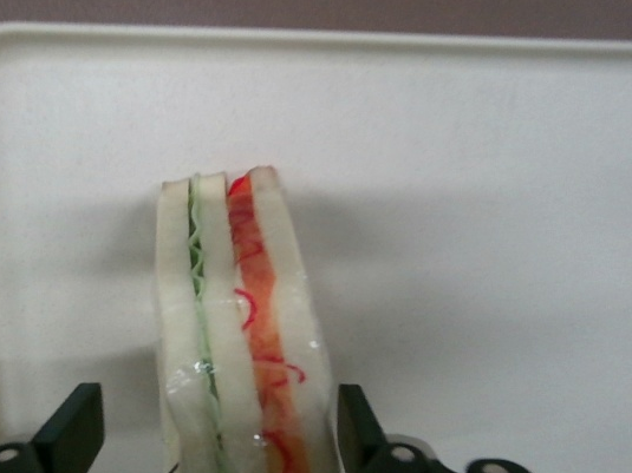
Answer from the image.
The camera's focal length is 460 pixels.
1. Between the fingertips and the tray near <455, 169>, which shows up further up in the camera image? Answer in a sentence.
The tray near <455, 169> is further up in the camera image.
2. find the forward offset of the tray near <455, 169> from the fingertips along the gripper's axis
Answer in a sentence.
Looking down the gripper's axis, the fingertips are behind the tray near <455, 169> by 0.052 m.
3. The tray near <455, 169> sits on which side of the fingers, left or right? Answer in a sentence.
The lateral correction needed for the tray near <455, 169> is to the right.
